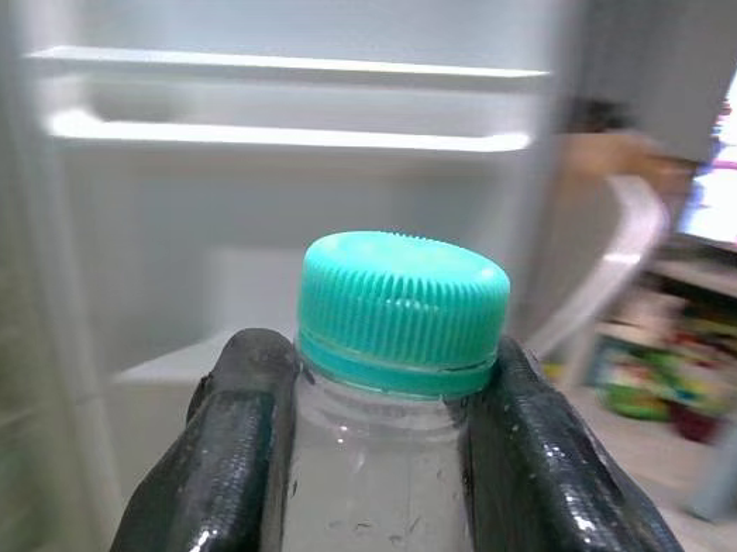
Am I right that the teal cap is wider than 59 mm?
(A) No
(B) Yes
A
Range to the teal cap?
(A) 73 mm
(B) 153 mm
A
